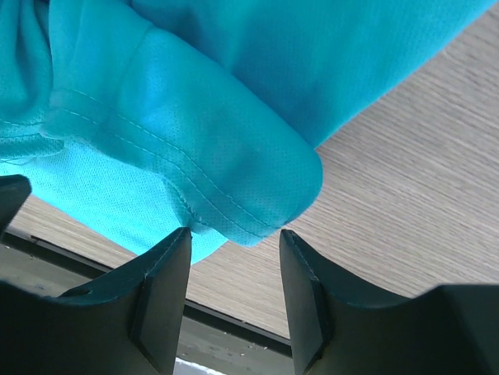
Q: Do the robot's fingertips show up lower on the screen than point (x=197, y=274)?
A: No.
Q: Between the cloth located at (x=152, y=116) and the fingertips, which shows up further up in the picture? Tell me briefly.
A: The cloth located at (x=152, y=116) is further up in the picture.
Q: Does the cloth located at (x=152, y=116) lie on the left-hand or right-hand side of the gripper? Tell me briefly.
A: The cloth lies to the gripper's left.
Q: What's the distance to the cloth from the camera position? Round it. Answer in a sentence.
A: Seen from the camera, the cloth lies at a depth of 12 cm.
